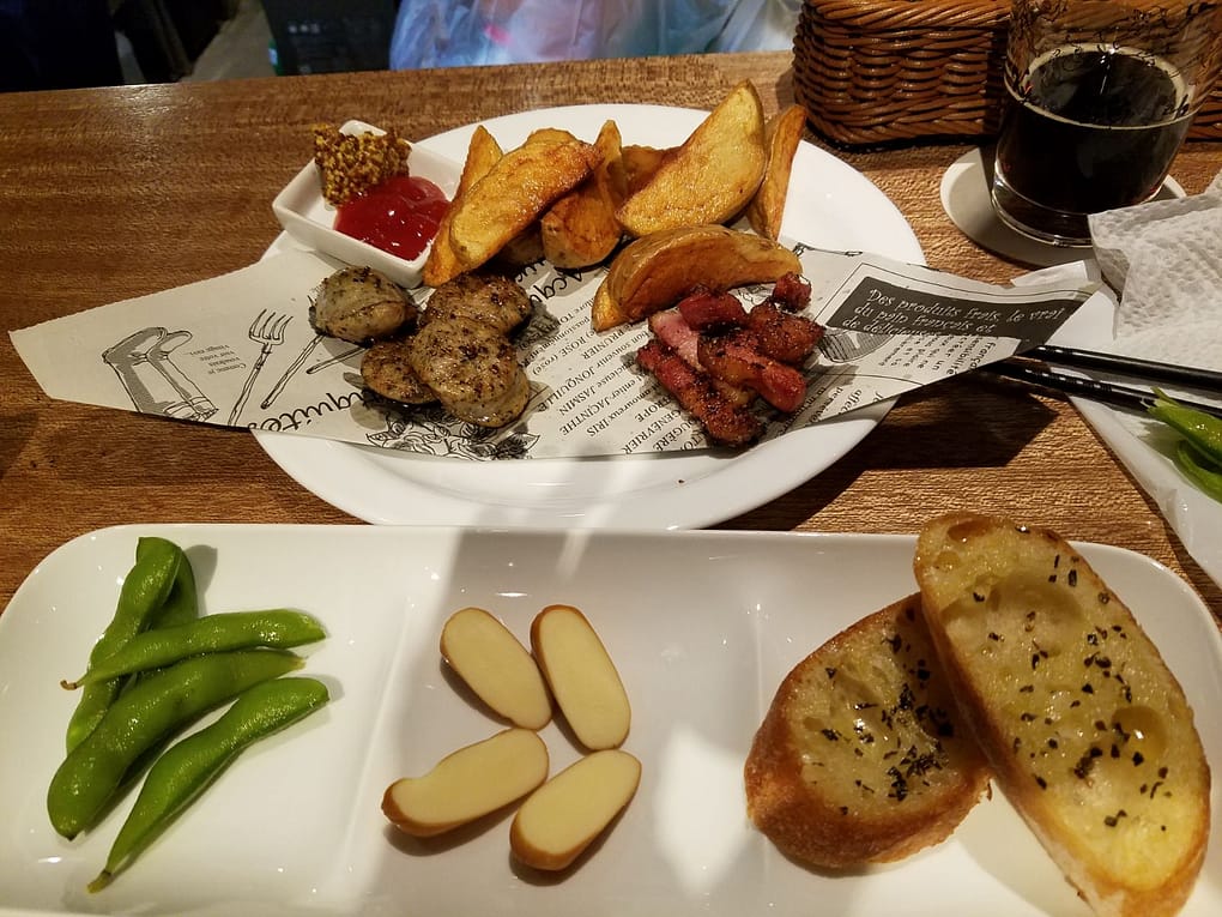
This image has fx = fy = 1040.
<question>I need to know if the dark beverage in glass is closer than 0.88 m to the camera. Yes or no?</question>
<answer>Yes</answer>
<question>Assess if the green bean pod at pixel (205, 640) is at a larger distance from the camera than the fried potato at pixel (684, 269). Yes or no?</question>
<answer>No</answer>
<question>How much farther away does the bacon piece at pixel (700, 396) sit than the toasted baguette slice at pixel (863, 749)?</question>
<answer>Compared with the toasted baguette slice at pixel (863, 749), the bacon piece at pixel (700, 396) is farther from the lens by 0.083 m.</answer>
